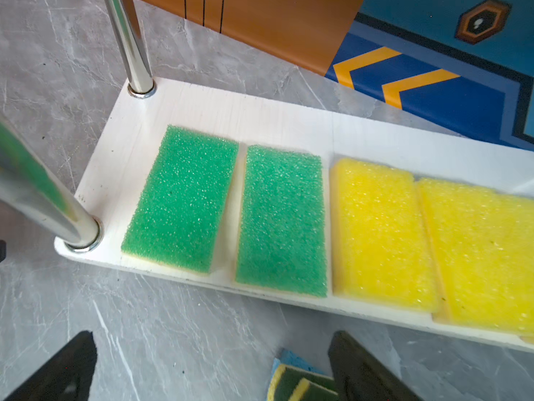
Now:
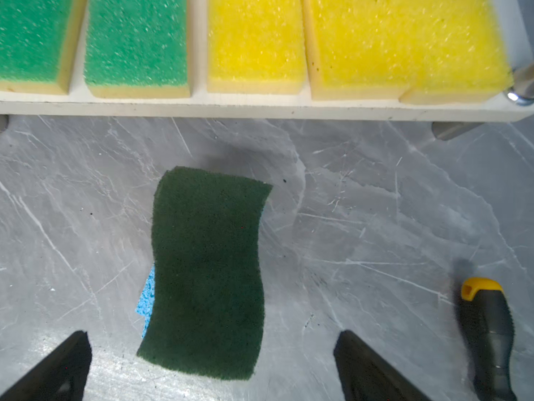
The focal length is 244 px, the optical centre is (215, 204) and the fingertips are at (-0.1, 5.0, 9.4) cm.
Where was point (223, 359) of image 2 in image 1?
out of view
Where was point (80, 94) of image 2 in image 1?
[218, 277]
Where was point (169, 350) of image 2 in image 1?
out of view
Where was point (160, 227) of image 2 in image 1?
out of view
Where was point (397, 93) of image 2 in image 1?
[521, 335]
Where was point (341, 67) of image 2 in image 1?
[470, 306]
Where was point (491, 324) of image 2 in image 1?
out of view
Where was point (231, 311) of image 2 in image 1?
out of view
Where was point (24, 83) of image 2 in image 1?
[175, 266]
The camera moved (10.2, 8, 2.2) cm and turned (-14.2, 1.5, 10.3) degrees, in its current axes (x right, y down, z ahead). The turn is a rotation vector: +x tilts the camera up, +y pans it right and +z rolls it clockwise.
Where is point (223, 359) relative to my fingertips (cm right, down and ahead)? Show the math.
Match in image 1: out of view, so can't triangulate
Depth ≈ 14.0 cm
Right of the camera ≈ 0.4 cm
Down from the camera ≈ 8.3 cm
From the fingertips = (right, down, depth) - fingertips = (0.4, 8.3, 14.0) - (-0.1, 5.0, 9.4) = (0.5, 3.3, 4.6) cm
If I closed now, would that point be between the fingertips? no
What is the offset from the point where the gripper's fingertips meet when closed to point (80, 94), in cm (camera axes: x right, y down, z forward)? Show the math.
Match in image 1: (218, 277)
Lens distortion: small
Without the rotation = (218, 277) rotated by (14.2, -1.5, -10.3) degrees = (219, 214)
Parallax in x = 219 - 80 = 139 px
Pixels from centre = 219 - 215 = 4 px
Depth = (focal length * move right - pixels from centre * move ahead) / parallax = (244 * 10.2 - 4 * 2.2) / 139 = (2488.8 - 8.8) / 139 = 2480 / 139 = 17.8 cm
Right of the camera ≈ -9.9 cm
Down from the camera ≈ -7.5 cm
From the fingertips = (right, down, depth) - fingertips = (-9.9, -7.5, 17.8) - (-0.1, 5.0, 9.4) = (-9.8, -12.5, 8.4) cm
If I closed now, would that point be between the fingertips? no
